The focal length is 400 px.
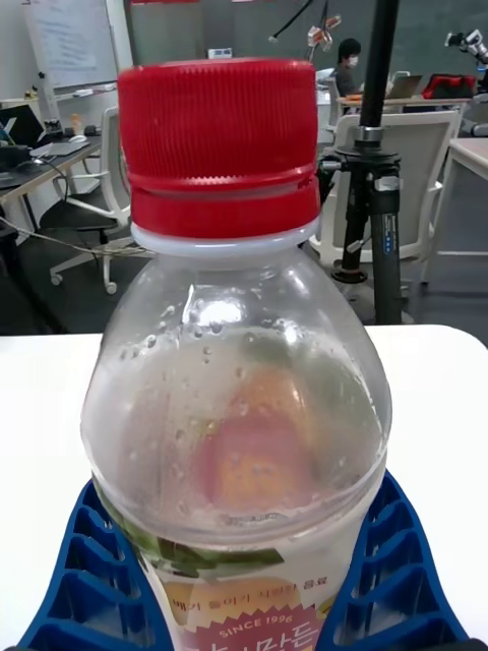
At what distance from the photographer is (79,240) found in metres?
2.693

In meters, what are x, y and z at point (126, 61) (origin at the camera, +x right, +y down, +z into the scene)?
(-1.563, -3.646, 5.374)

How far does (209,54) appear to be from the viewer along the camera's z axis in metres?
5.705

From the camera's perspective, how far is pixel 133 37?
5.579m

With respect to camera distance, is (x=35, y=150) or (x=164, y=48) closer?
(x=35, y=150)

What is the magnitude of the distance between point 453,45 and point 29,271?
194.32 inches

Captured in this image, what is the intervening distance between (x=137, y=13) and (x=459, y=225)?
17.575ft

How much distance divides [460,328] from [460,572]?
181.0cm

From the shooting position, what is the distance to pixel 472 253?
7.967 ft

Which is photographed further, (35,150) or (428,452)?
(35,150)

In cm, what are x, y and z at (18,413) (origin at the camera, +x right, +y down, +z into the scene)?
(-19.2, 7.3, 34.1)

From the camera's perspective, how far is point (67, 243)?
272.0cm

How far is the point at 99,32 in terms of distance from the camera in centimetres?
366.6

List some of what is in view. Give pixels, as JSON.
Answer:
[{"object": "pet bottle", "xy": [239, 336]}]

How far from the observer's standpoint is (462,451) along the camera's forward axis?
0.289 m

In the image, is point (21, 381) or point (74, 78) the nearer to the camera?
point (21, 381)

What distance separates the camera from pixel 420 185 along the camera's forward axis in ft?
4.991

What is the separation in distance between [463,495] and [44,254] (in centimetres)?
299.0
